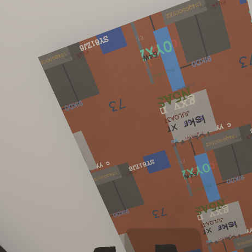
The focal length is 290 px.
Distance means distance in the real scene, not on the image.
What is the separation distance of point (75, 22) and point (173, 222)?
18.1 centimetres

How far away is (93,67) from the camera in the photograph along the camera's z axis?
21.3cm

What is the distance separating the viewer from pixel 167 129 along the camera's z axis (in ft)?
0.73

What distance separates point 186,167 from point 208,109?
51mm

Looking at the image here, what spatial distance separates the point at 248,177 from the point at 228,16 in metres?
0.13

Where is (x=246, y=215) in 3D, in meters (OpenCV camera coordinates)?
(0.104, 0.077, 0.240)

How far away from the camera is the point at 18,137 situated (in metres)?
0.25

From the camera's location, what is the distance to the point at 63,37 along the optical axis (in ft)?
0.73

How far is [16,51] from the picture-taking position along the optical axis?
22.9cm

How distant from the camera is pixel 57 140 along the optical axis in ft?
0.82

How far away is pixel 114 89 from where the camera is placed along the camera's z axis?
0.22m

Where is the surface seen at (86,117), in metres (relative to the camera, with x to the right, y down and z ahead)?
(-0.030, -0.007, 0.225)

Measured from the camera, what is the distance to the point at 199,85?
0.21m

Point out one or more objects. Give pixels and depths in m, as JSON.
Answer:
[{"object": "book", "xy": [180, 130], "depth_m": 0.222}]
